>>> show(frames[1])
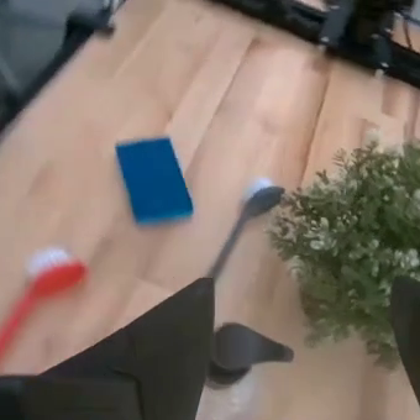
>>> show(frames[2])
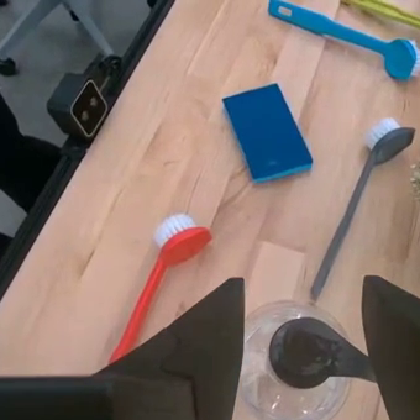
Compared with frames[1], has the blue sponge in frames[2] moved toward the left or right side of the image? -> right
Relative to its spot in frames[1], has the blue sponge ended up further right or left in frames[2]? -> right
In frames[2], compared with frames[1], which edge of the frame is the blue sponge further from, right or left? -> left
